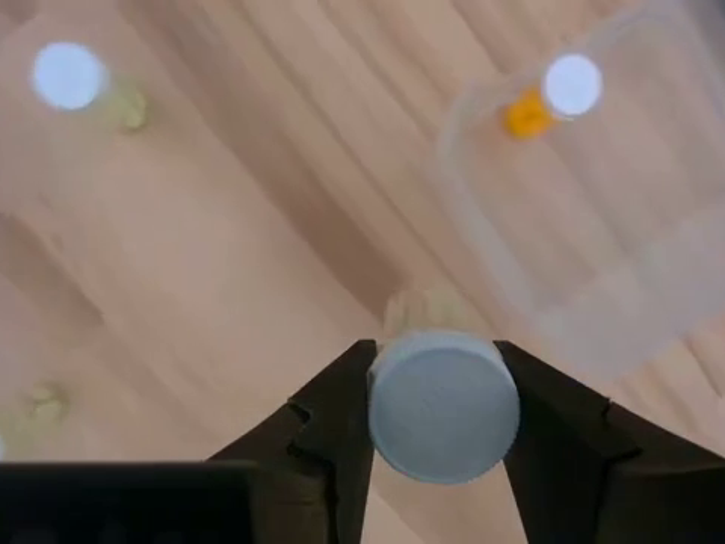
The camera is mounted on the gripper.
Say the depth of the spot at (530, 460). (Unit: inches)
3.2 in.
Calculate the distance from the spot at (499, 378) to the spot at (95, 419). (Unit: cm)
27.0 cm.
